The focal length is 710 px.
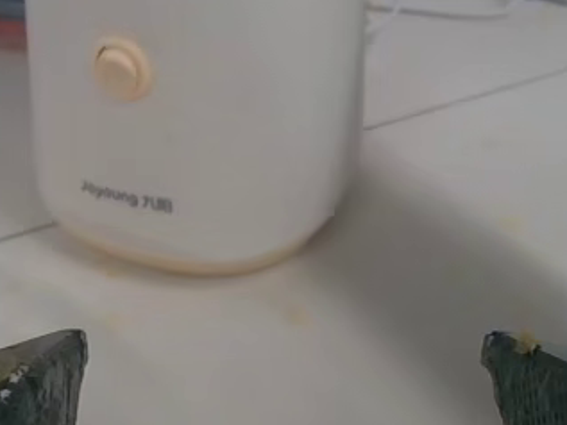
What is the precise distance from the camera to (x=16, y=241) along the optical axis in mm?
286

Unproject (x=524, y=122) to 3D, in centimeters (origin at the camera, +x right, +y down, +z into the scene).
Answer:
(12.9, -4.7, 39.8)

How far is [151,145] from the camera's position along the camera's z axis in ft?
0.792

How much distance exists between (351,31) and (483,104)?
0.173 meters

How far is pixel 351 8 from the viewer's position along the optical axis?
25.7 centimetres

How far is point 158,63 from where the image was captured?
229mm

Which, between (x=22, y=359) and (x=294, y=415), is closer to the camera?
(x=22, y=359)

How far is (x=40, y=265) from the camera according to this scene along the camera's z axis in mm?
274

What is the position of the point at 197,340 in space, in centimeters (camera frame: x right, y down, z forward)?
(-3.0, 4.5, 24.4)

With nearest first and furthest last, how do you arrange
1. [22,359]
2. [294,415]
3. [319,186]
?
[22,359], [294,415], [319,186]

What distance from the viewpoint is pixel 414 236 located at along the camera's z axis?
0.995 feet

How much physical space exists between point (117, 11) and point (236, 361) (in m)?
0.120

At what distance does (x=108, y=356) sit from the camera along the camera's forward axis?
0.235 meters

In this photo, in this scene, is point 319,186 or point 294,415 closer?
point 294,415

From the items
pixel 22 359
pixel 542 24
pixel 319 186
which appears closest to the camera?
pixel 22 359

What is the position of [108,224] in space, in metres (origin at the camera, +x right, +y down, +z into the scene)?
(-0.066, 0.004, 0.261)

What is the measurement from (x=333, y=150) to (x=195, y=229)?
2.45 inches

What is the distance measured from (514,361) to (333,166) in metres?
0.190

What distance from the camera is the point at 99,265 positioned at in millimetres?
275

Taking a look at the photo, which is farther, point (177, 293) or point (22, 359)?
point (177, 293)

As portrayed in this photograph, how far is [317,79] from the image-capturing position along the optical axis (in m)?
0.253

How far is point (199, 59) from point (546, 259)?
0.164 m

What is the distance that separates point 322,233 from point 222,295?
0.058 meters
